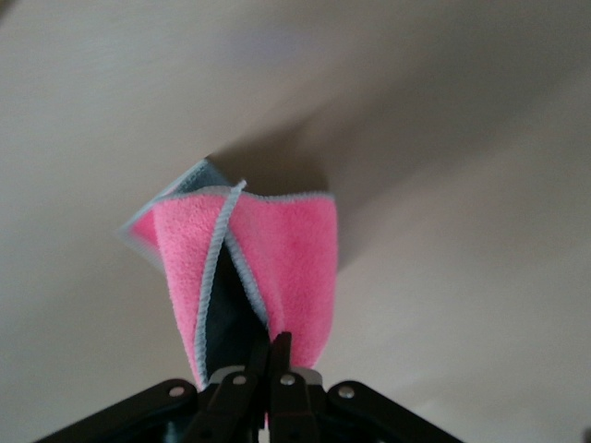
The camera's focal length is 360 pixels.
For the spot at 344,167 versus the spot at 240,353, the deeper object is the spot at 344,167.
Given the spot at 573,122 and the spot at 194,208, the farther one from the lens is the spot at 573,122.
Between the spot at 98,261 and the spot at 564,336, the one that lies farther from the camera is the spot at 564,336.
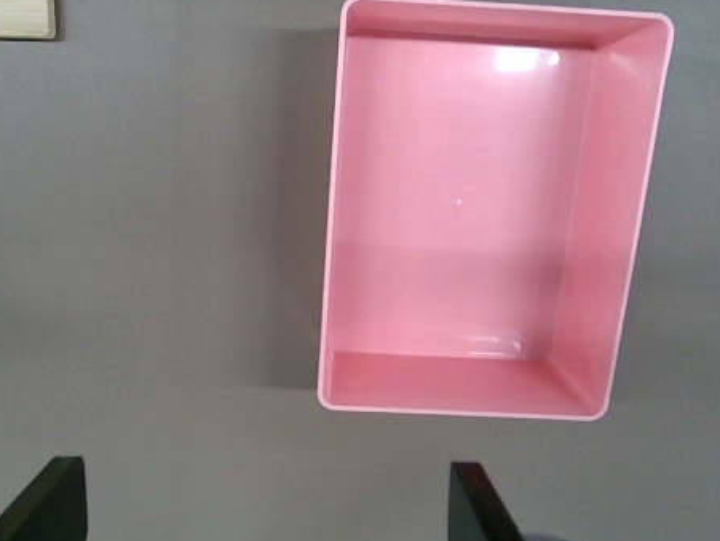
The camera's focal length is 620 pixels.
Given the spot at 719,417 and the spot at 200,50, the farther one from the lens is the spot at 719,417.
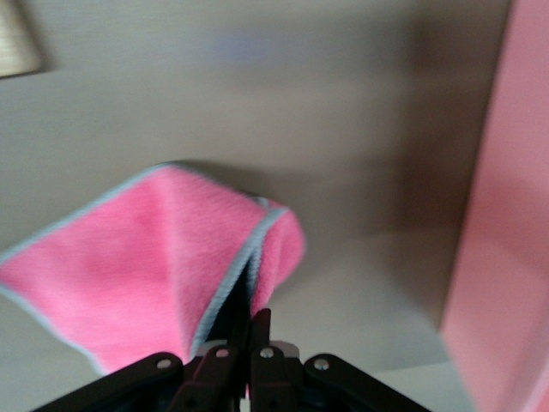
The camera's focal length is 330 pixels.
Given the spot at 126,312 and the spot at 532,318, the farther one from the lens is the spot at 126,312.
